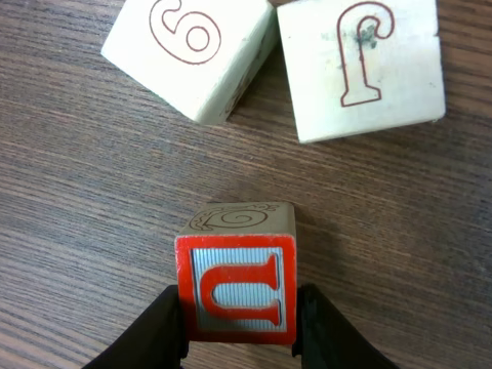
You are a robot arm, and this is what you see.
As the camera sees it, on which side, left or right, is the pale wooden cube at column 192, row 46 free to be touched without a sideways swipe also catching the numbered block at column 362, row 50?
Left

Suppose this picture is shown in an ordinary, unmirrored preview. Does the numbered block at column 362, row 50 appear on the left or right side of the pale wooden cube at column 192, row 46?
Right

